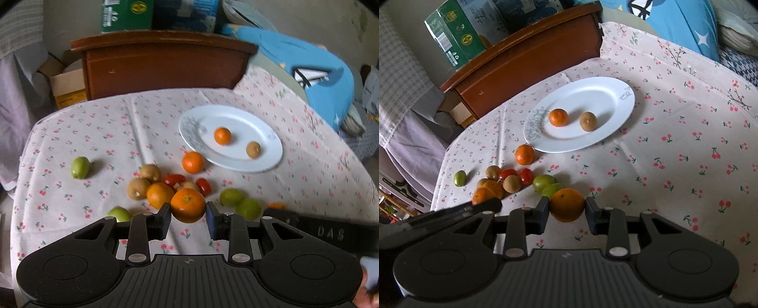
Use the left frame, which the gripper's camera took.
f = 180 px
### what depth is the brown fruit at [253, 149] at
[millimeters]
278

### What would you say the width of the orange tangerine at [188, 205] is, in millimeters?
30

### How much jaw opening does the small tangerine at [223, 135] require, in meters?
0.031

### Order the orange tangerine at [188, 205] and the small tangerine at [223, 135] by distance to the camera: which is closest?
orange tangerine

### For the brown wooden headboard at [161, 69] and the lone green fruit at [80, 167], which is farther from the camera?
brown wooden headboard

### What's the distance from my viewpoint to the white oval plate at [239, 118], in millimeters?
377

